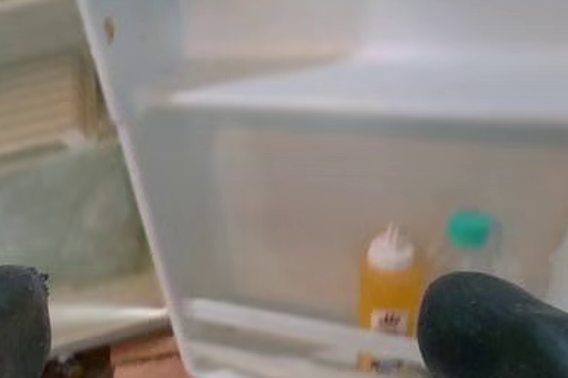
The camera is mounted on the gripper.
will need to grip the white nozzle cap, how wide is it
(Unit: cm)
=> 3.7 centimeters
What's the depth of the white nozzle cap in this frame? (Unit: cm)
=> 53.6 centimeters
